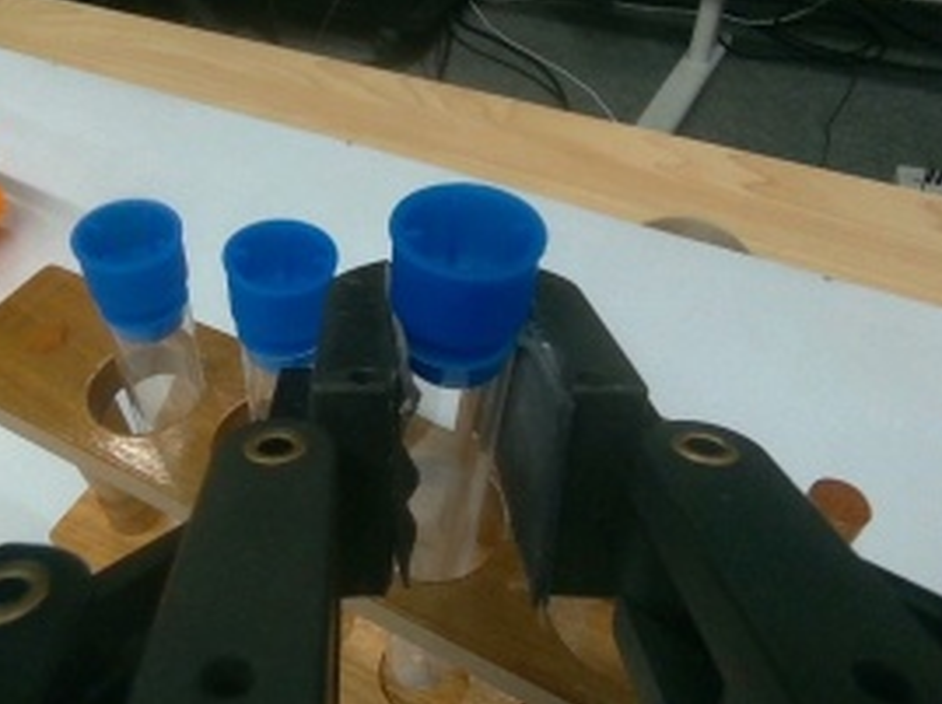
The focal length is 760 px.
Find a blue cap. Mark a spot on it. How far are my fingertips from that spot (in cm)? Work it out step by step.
Where the fingertips would meet: at (429, 334), depth ≈ 11.2 cm
Blue cap: at (467, 229), depth ≈ 7.5 cm
Forward = object depth - fingertip depth = 7.5 - 11.2 = -3.7 cm
Right of the fingertips ≈ 0.1 cm
Down from the fingertips ≈ -1.2 cm
Total distance = √(forward² + right² + down²) = √((-3.7)² + 0.1² + (-1.2)²) = 3.9 cm
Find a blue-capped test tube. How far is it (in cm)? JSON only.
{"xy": [127, 232], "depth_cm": 11.6}
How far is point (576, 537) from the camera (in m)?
0.076
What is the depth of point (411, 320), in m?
0.075
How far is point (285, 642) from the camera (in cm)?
4.8
